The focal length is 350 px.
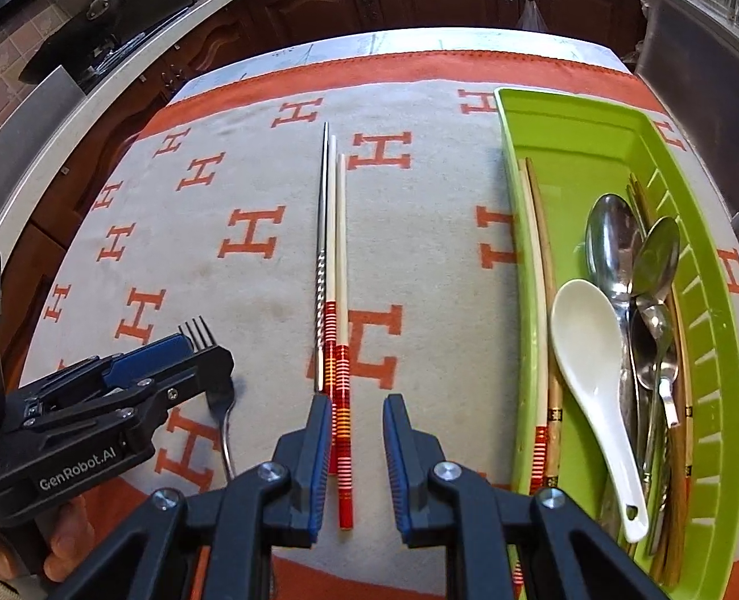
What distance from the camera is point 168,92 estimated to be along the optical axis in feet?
1.69

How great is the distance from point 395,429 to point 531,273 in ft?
0.26

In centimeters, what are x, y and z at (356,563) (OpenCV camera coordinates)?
(-0.5, 12.3, 12.8)

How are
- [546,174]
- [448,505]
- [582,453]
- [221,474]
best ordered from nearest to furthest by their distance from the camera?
[448,505], [582,453], [221,474], [546,174]

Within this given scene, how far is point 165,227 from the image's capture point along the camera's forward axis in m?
0.26

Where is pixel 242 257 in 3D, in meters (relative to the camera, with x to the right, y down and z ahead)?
(-0.086, -0.029, 0.224)

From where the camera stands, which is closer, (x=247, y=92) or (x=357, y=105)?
(x=357, y=105)

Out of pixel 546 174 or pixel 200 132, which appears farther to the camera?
pixel 200 132

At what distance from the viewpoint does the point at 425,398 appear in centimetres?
15.9

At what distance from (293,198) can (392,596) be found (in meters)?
0.25

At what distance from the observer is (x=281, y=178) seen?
25.3 centimetres

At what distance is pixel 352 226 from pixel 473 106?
158 millimetres

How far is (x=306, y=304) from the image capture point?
19.6 centimetres

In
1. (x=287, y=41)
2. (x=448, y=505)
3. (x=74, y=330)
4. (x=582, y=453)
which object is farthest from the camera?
(x=287, y=41)

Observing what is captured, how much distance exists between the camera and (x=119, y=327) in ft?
0.74

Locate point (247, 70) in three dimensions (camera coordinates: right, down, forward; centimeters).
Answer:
(-17.4, -34.0, 40.6)

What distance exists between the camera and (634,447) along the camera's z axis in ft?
0.38

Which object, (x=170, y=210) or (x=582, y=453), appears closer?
(x=582, y=453)

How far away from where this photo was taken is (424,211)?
21.0 cm

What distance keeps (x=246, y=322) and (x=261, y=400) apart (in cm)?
5.0

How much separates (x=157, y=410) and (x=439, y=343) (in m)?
0.13

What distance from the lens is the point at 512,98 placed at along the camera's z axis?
189 mm

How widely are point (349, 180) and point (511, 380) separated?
0.17 m
